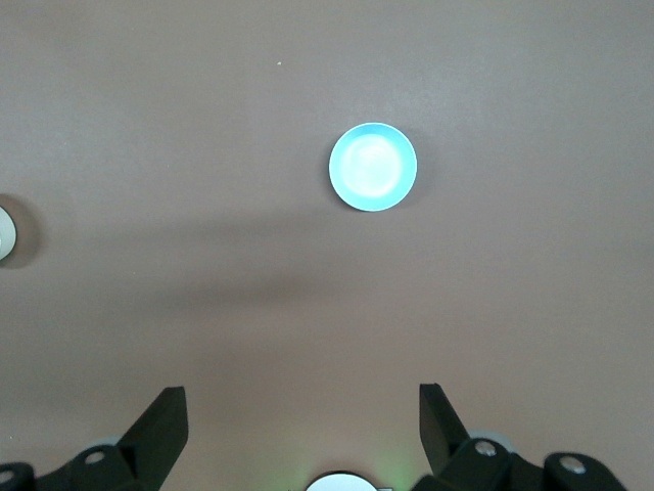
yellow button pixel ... Not visible.
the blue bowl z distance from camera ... 58.4 centimetres.
